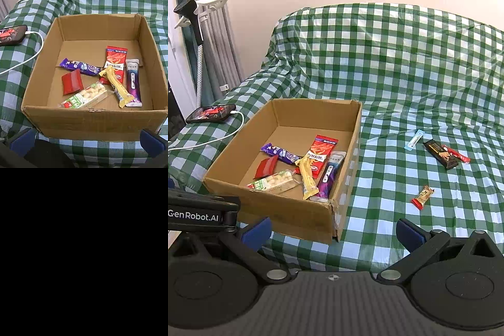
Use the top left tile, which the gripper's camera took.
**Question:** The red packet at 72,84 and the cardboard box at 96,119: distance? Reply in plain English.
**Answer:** The distance from the red packet at 72,84 to the cardboard box at 96,119 is 153 mm.

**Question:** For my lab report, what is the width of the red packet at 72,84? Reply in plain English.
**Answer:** To fit around the red packet at 72,84, the fingers should spread 53 mm.

